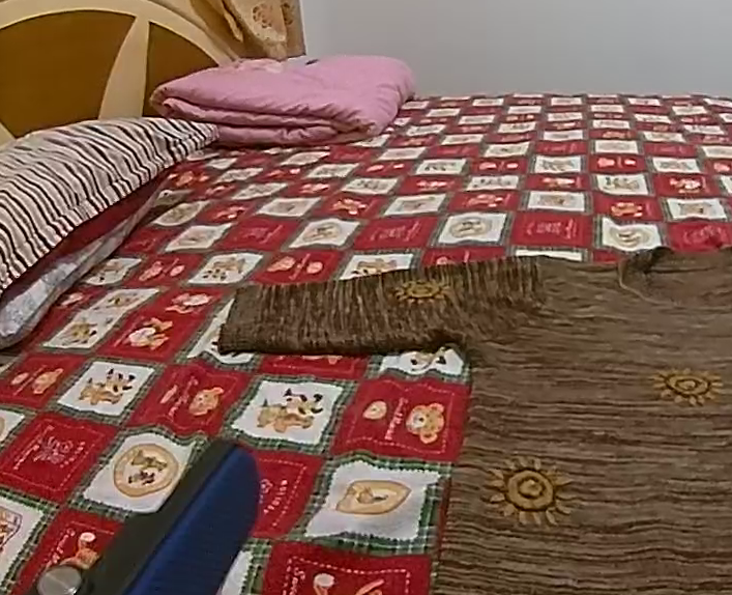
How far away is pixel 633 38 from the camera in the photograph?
6.632 feet

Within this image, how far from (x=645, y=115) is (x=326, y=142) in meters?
0.689

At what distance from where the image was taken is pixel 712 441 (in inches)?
14.50

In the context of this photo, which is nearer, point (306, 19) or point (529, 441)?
point (529, 441)

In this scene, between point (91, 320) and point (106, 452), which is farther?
point (91, 320)

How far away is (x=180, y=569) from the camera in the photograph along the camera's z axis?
0.087 metres

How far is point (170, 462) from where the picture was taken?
0.441m

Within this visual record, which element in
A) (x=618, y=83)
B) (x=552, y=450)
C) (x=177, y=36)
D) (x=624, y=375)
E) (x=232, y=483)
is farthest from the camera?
(x=618, y=83)

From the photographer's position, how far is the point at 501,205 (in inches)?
31.53

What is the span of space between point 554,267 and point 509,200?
0.718ft

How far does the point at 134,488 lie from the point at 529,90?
2.130 m

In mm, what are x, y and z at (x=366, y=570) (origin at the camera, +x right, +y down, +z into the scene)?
(-6, 157, 344)

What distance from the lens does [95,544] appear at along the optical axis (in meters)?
0.371

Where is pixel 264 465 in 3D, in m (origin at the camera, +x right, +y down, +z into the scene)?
(-0.075, 0.117, 0.433)

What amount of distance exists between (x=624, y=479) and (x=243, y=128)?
111.3 centimetres

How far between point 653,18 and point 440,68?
0.822 metres

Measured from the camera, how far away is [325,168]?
109.0 cm

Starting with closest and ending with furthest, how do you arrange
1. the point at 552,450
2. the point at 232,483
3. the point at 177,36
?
the point at 232,483
the point at 552,450
the point at 177,36

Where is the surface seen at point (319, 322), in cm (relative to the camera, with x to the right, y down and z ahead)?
(-4.4, 2.4, 59.8)

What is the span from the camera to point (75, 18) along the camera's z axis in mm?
1120

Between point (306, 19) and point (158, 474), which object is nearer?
point (158, 474)

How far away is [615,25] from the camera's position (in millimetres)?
2016

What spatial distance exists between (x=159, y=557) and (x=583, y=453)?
351 millimetres
